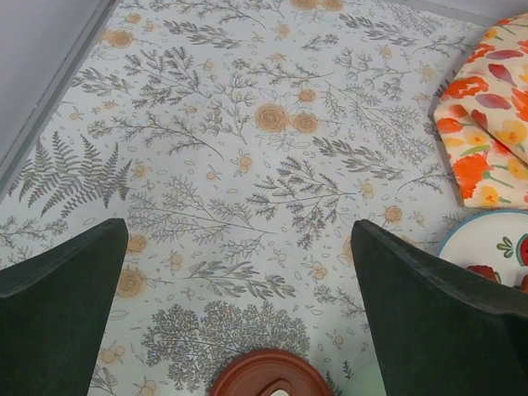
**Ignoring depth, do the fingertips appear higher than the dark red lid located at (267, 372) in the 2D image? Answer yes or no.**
Yes.

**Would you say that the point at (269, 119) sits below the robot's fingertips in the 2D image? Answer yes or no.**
No.

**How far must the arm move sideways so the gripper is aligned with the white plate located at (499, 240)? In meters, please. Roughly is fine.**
Around 0.27 m to the right.

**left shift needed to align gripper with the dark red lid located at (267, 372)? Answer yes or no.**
No.

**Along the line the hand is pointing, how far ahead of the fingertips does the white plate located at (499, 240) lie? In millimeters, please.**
About 136 mm, forward only.

